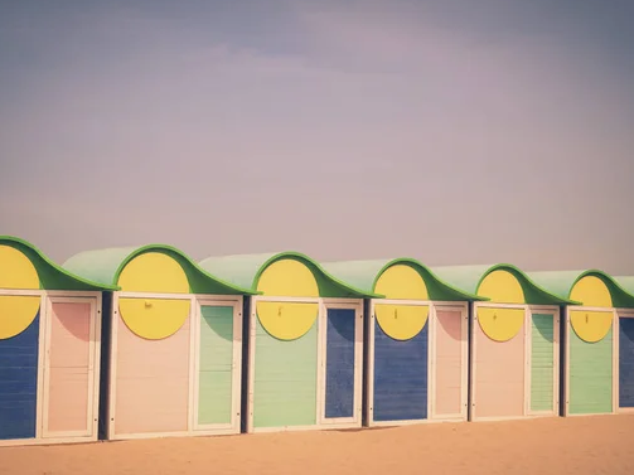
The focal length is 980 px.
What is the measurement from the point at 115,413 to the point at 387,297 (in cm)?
516

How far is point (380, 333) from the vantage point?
55.6 feet

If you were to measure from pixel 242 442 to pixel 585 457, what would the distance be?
514cm

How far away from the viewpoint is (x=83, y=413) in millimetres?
14175

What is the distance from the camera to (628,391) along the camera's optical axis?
20294 mm

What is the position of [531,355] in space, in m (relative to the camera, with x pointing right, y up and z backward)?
(4.08, -2.25, -18.80)

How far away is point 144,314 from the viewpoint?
14.7m

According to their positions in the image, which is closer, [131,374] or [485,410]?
[131,374]

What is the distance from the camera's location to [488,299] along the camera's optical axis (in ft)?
58.8

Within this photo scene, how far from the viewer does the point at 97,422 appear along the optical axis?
14287 millimetres

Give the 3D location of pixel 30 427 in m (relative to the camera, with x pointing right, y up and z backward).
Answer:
(-4.02, -2.68, -13.74)

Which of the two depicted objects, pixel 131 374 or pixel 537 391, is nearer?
pixel 131 374

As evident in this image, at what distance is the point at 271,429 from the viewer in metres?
15.9

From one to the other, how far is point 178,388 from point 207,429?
2.70 feet

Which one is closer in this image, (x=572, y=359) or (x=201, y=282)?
(x=201, y=282)

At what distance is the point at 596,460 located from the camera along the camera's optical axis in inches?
576

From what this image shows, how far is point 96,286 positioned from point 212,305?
2.00 m

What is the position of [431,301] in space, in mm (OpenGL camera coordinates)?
(2043, -1146, -17572)

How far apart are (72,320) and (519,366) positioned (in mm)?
8746

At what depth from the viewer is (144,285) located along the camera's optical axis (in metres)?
14.8

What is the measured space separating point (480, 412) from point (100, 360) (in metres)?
7.36
